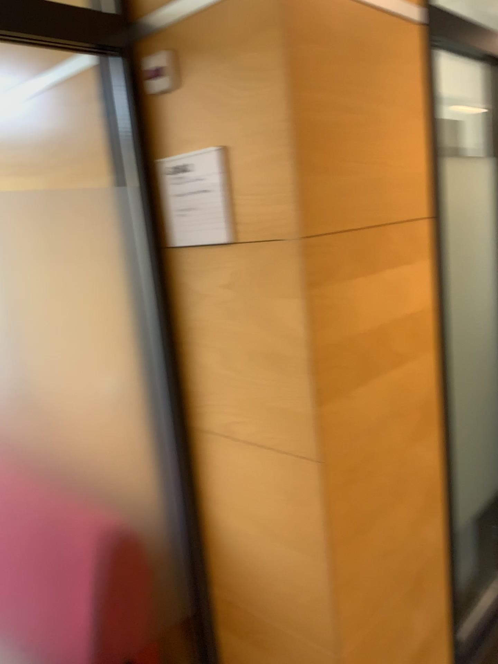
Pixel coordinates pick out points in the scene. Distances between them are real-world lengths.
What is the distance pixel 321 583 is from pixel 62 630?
2.24 feet

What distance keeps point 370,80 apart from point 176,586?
57.5 inches

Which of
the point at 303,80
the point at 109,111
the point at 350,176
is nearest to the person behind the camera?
the point at 303,80

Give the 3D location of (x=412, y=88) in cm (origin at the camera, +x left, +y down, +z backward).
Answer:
(-44, -63, -148)

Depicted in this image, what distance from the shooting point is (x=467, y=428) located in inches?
73.8

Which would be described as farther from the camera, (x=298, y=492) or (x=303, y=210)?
(x=298, y=492)

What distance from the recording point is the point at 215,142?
4.09ft

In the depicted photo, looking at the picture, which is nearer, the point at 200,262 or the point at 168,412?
the point at 200,262

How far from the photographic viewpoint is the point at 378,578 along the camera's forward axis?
4.86 ft

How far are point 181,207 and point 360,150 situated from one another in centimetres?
45

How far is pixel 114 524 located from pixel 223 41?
1198 mm

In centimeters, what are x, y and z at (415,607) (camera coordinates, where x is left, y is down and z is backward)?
(-50, 84, -165)

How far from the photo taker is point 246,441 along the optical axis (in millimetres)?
1393

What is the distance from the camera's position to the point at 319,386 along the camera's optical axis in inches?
48.8

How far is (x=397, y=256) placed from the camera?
57.9 inches

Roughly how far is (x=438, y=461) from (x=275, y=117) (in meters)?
1.13

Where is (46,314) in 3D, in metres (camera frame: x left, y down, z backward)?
(0.46, -0.02, -1.28)

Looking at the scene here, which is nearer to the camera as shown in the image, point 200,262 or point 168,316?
point 200,262

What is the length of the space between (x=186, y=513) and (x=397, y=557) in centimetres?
60

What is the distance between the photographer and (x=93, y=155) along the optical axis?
1587mm

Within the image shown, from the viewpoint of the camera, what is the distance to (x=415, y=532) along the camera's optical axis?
1.63 metres

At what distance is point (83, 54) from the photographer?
4.76 feet

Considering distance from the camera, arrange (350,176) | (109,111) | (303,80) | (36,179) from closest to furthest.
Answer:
1. (303,80)
2. (350,176)
3. (109,111)
4. (36,179)
